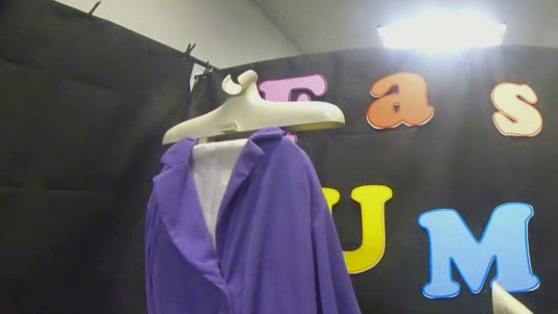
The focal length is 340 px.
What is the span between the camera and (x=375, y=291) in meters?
0.892

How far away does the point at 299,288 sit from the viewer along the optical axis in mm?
421

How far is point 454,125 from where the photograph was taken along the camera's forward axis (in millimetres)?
962

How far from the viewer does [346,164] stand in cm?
106.8

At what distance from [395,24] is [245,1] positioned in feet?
5.345

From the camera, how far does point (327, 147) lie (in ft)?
3.665

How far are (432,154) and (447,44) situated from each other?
51.5cm

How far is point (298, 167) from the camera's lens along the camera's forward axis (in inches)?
19.13

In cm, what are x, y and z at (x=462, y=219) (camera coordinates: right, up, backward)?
(51.7, -20.3, -84.7)

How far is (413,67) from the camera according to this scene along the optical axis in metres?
1.101

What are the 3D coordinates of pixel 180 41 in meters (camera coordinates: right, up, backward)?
(-0.861, 0.999, -2.426)

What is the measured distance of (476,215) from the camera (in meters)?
0.834

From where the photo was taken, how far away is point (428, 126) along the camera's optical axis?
0.998 m

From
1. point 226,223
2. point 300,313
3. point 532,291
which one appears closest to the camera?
point 300,313

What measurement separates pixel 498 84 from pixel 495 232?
580mm

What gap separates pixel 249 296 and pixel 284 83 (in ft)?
3.123

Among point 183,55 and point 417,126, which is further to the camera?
point 183,55

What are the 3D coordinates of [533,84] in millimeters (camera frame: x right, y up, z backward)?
(810, 326, -897)

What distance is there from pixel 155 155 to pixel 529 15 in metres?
3.481

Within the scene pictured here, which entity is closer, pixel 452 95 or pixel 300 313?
pixel 300 313

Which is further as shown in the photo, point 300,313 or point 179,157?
point 179,157

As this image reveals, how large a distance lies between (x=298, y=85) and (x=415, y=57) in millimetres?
425

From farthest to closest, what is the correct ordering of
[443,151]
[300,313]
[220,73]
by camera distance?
[220,73], [443,151], [300,313]
